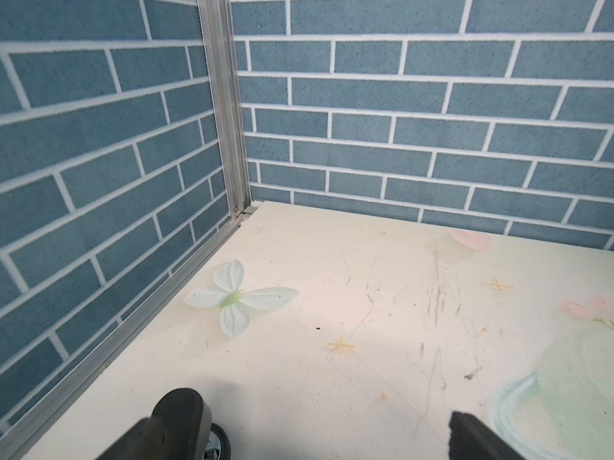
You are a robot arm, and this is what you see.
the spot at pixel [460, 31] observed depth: 365 millimetres
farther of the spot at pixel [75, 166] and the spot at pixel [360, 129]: the spot at pixel [360, 129]
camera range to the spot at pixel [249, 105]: 484 millimetres
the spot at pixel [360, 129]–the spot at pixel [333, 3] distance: 146 millimetres
